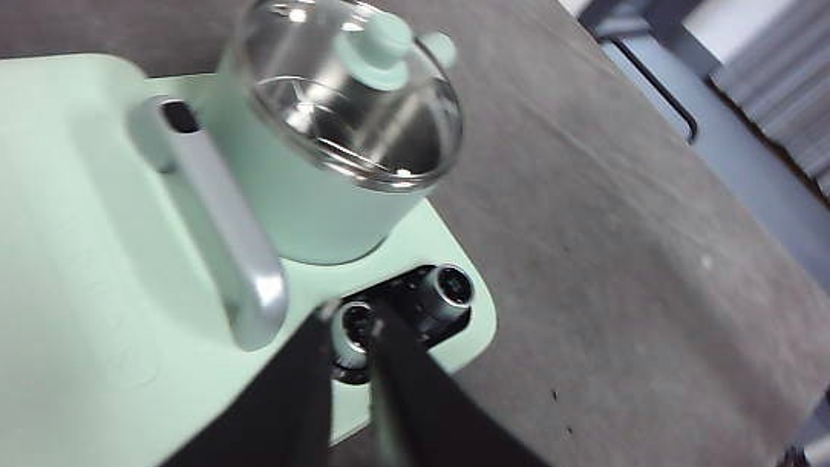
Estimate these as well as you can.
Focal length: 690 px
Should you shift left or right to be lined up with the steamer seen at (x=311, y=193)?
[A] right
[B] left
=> B
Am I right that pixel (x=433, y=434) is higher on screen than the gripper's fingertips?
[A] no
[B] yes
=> A
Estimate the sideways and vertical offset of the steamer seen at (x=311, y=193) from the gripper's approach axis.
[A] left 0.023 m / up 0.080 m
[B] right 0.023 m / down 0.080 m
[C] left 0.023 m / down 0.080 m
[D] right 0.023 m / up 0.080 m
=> C
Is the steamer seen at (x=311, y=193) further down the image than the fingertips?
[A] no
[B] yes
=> A
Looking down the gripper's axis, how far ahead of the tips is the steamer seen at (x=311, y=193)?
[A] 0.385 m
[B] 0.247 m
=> B
